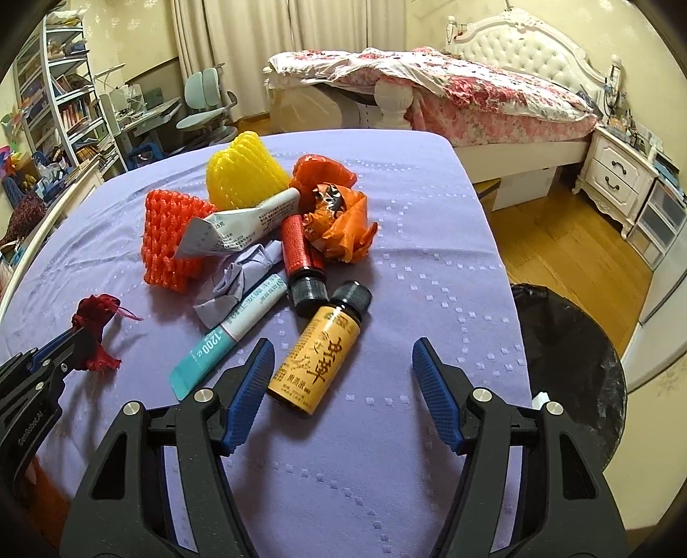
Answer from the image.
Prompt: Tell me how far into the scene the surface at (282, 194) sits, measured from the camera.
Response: From the viewpoint of this photo, the surface at (282, 194) is 18.1 cm away.

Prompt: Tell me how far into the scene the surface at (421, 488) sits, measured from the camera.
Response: From the viewpoint of this photo, the surface at (421, 488) is 8.4 cm away.

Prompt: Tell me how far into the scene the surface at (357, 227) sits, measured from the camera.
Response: From the viewpoint of this photo, the surface at (357, 227) is 14.3 cm away.

